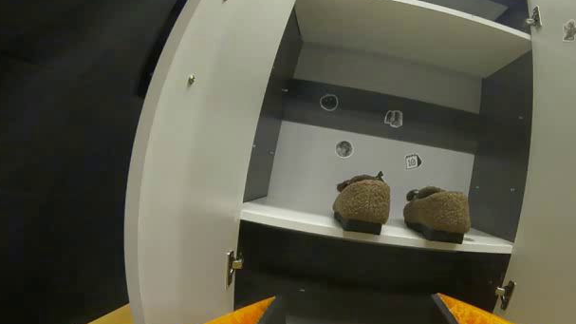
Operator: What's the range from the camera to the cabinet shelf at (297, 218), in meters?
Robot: 0.471m.
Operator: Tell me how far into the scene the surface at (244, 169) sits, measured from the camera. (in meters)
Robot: 0.440m.
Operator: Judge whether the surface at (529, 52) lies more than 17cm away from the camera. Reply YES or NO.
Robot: YES.
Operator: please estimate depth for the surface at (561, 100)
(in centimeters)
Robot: 30.9cm.
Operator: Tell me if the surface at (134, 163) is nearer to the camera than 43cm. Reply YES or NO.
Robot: YES.
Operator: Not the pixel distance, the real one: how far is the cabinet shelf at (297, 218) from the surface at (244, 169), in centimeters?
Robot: 12.1cm.
